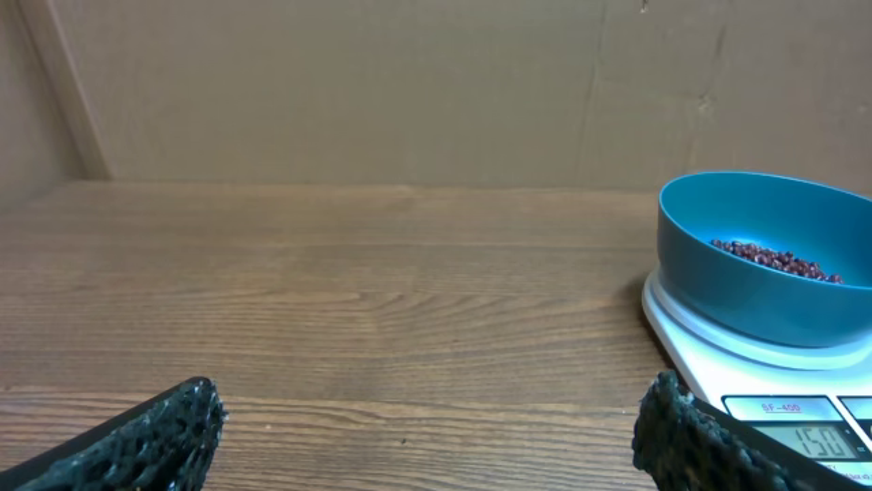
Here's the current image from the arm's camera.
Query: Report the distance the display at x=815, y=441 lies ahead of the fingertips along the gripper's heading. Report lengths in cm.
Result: 10.5
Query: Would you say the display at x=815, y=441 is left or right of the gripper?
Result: right
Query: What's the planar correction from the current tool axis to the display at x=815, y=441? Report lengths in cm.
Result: right by 21.6 / down by 13.7
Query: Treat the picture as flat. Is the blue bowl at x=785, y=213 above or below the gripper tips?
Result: above
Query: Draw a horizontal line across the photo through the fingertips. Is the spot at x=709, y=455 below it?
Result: yes
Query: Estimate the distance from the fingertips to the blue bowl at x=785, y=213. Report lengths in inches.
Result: 15.8
